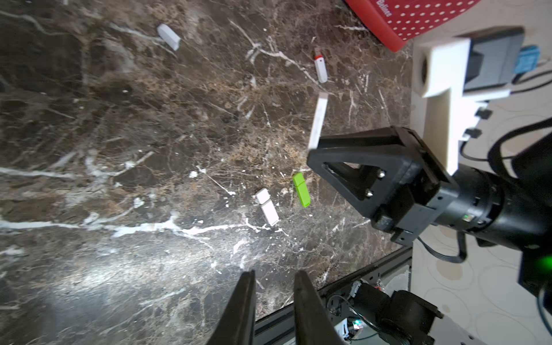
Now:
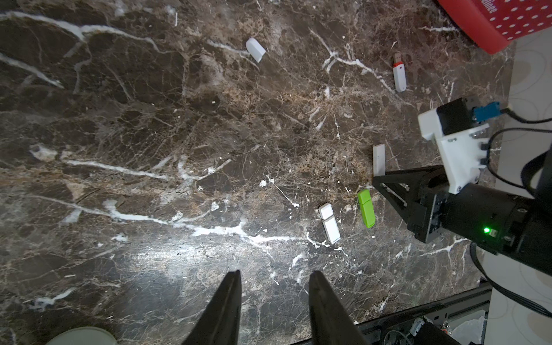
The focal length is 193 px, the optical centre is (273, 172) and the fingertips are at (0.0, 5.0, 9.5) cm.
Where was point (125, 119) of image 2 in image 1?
[4, 110]
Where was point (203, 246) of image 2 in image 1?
[128, 246]
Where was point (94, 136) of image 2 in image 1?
out of view
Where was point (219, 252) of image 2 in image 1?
[150, 250]
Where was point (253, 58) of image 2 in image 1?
[169, 46]
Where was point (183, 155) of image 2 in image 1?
[91, 150]
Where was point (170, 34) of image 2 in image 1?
[59, 14]
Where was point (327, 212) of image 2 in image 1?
[263, 197]
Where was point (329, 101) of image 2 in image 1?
[257, 91]
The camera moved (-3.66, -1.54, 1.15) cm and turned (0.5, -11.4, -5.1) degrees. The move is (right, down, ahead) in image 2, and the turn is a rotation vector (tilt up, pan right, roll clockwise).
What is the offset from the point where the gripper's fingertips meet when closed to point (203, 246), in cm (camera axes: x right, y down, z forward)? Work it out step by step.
Match in image 1: (128, 246)
Lens distortion: small
Without the rotation = (128, 246) rotated by (-0.5, 11.4, 5.1) degrees = (175, 229)
Disparity in x = 175 - 203 = -28 px
Pixels from centre = 175 - 273 = -98 px
Depth = (focal length × move right - pixels from centre × move ahead) / disparity = (193 × (-3.66) - (-98) × 1.15) / (-28) = (-706.38 - (-112.7)) / (-28) = -593.68 / (-28) = 21.2 cm
Right of the camera ≈ -7.7 cm
Down from the camera ≈ 7.6 cm
Offset = (right, down, depth) - fingertips = (-7.7, 7.6, 21.2) - (0.0, 5.0, 9.5) = (-7.7, 2.6, 11.7) cm
Between the fingers? no
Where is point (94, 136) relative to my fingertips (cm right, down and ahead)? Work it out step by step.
Match in image 1: out of view, so can't triangulate
Depth by eye ≈ 17.7 cm
Right of the camera ≈ -16.4 cm
Down from the camera ≈ -3.1 cm
Offset = (right, down, depth) - fingertips = (-16.4, -3.1, 17.7) - (0.0, 5.0, 9.5) = (-16.4, -8.1, 8.2) cm
Between the fingers? no
